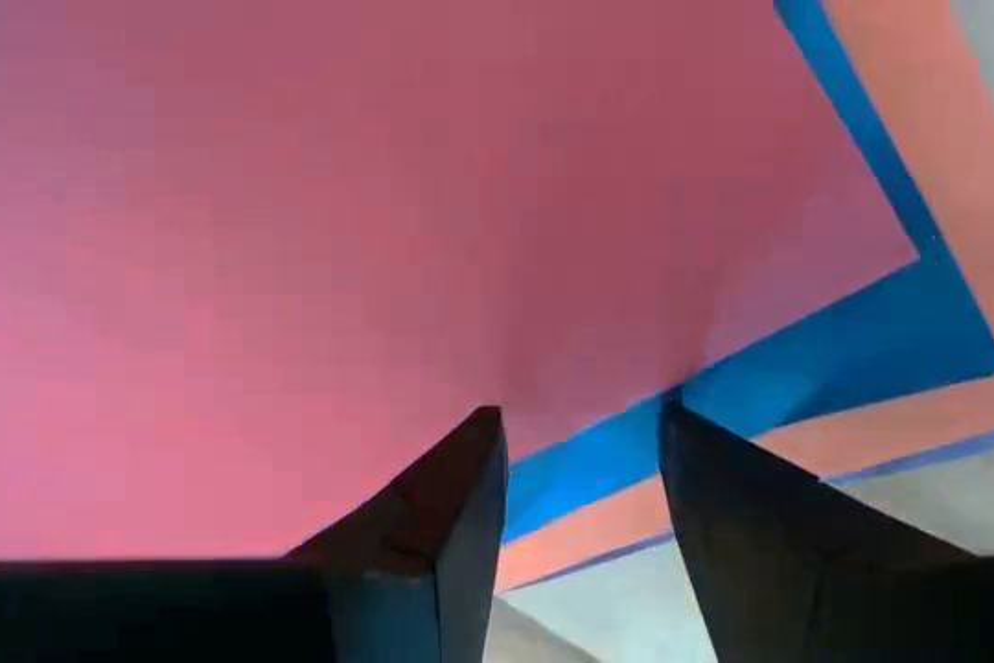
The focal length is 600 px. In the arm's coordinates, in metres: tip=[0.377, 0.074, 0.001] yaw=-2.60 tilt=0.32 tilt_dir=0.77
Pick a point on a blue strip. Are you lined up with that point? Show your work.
Blue strip: at (814, 369)
Spot straight below the gripper: (600, 429)
Error right in the picture ≈ 0.034 m
Error up in the picture ≈ 0.017 m
Picture right, in the arm's axes = (cos(yaw), sin(yaw)) = (cos(-2.60), sin(-2.60)) = (-0.857, -0.516)
Picture up, in the arm's axes = (-sin(yaw), cos(yaw)) = (0.516, -0.857)
Move = error right × picture right + error up × picture up = 0.034 × (-0.857, -0.516) + 0.017 × (0.516, -0.857) = (-0.020, -0.032) m
Target = tip + move = (0.377, 0.074) + (-0.020, -0.032) = (0.357, 0.042) m
Distance to move = √((-0.020)² + (-0.032)²) = 0.038 m
Lined up (within 0.02 m)? 0.038 ≥ 0.02, so no
